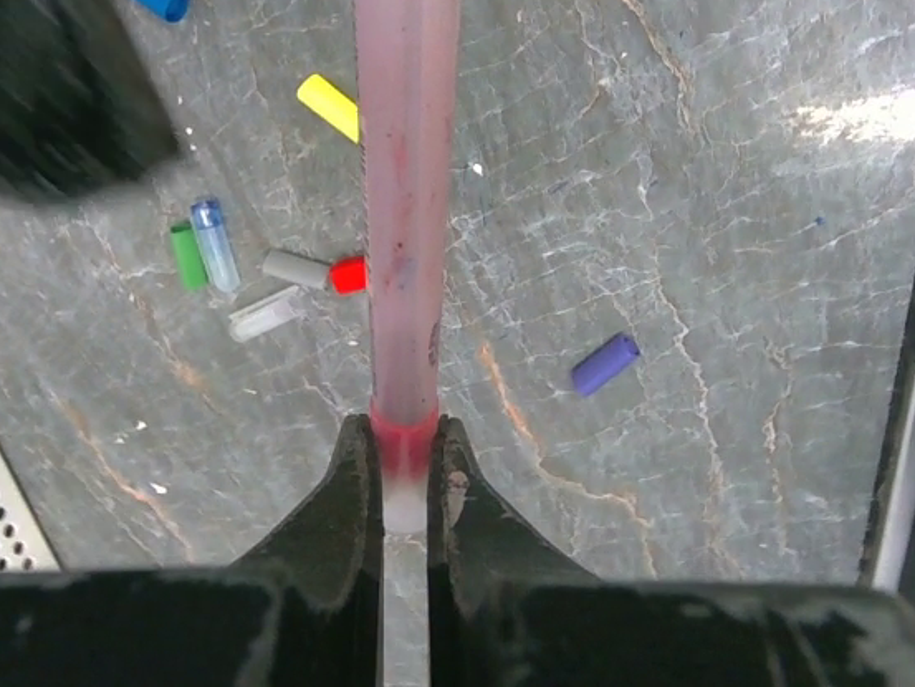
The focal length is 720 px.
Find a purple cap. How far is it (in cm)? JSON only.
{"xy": [596, 369], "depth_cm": 30.8}
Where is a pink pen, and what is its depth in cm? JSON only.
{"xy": [411, 22], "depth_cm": 7.1}
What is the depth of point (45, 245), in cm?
37.5
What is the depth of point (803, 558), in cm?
32.9
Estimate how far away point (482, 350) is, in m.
0.327
